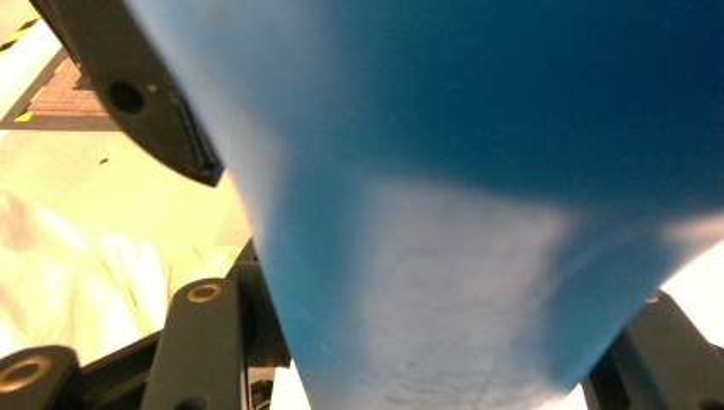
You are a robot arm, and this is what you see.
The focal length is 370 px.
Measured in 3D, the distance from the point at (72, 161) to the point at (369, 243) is 1.277 metres.
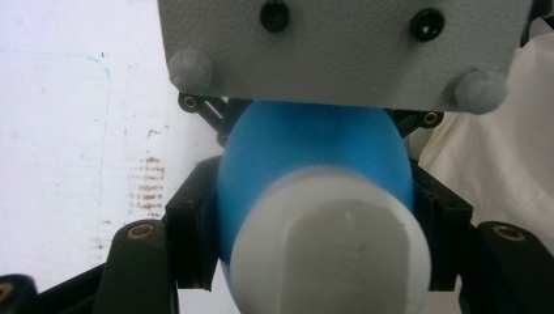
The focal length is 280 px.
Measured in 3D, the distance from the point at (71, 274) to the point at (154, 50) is 0.291 metres.
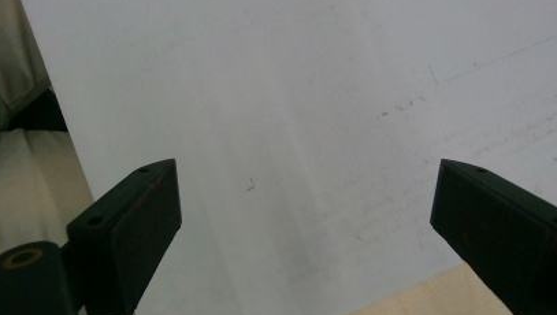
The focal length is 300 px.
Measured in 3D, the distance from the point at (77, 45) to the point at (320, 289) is 0.234 metres.
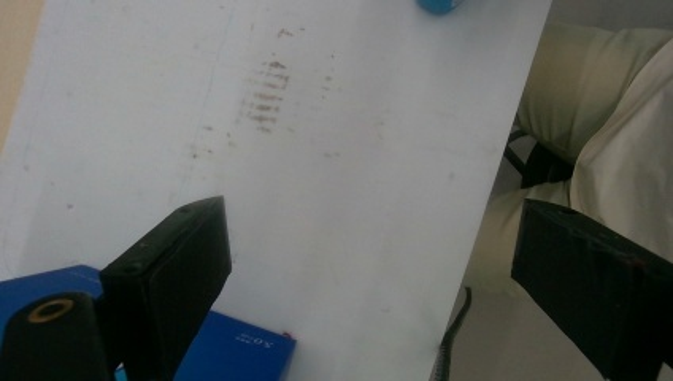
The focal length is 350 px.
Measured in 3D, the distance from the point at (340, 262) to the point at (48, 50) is 0.385 metres.
